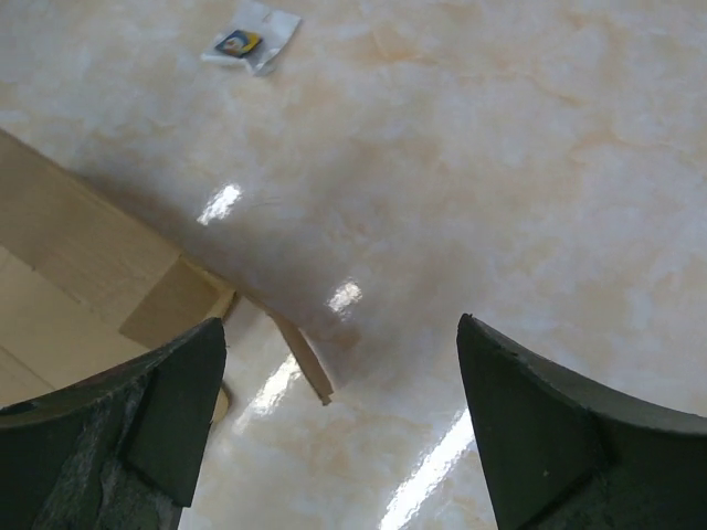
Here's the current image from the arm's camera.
Q: Left or right: which way must the jaws travel to line up with the little plastic packet @ (273, 24)?
A: left
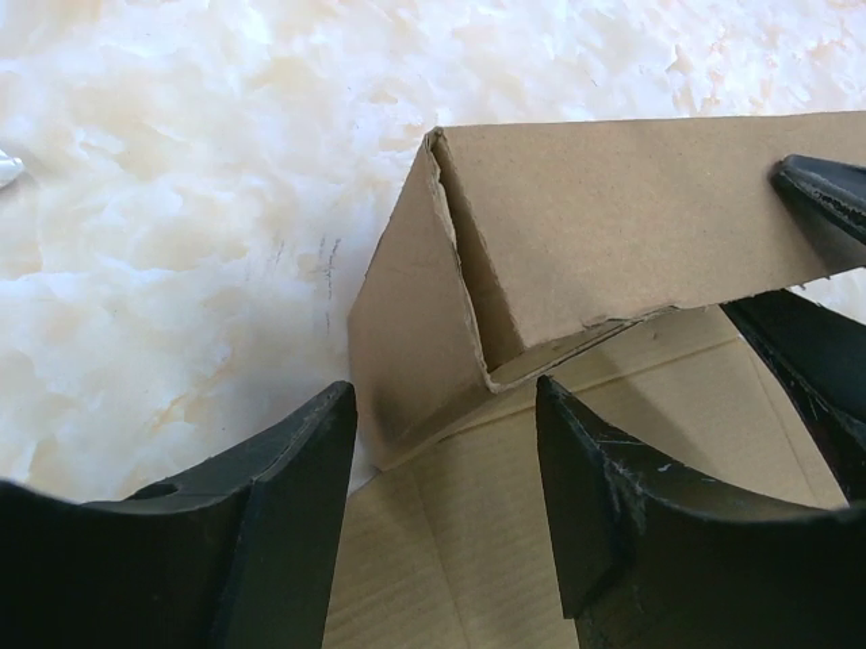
Q: Left or right: which way must the jaws travel to line up with the cardboard @ (536, 239)?
A: right
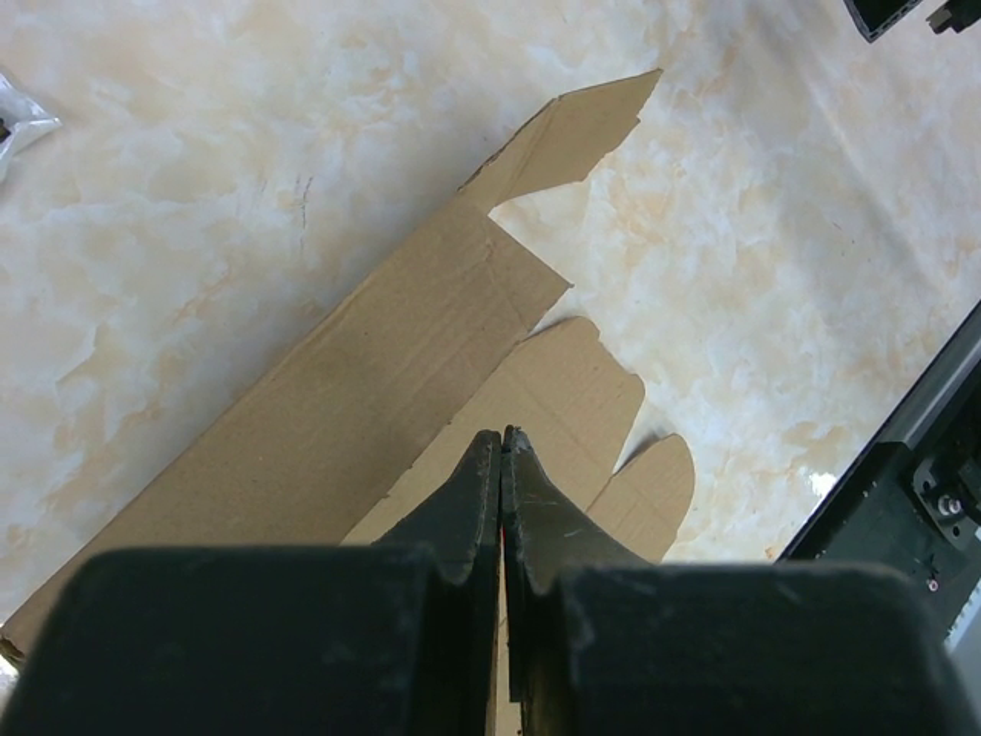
Q: Left or right: which way must the jaws travel to line up with the cardboard @ (298, 460)?
A: left
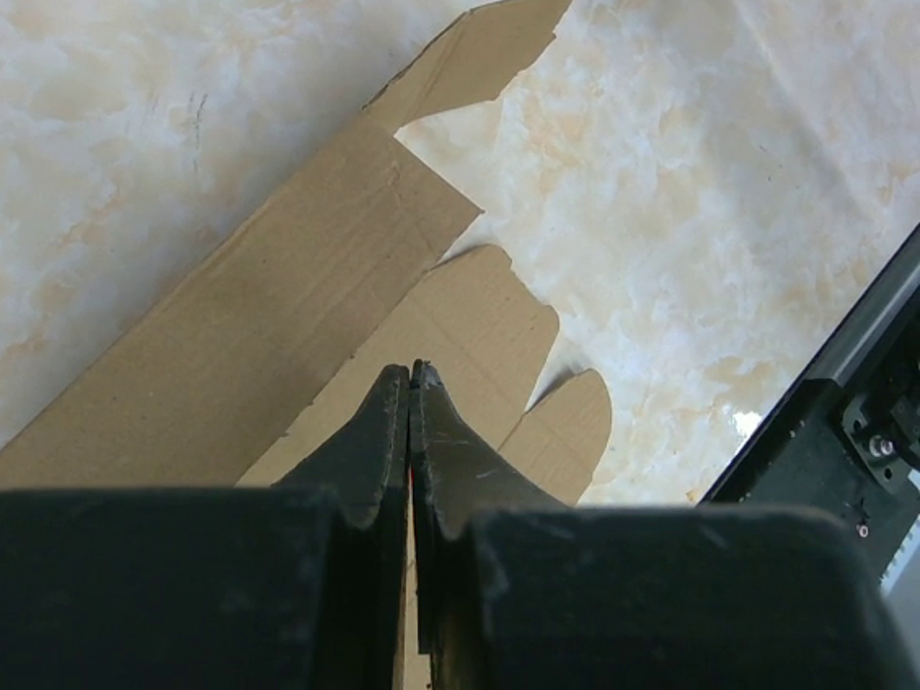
Q: Left or right: which way must the jaws travel to line up with the cardboard @ (204, 384)?
A: left
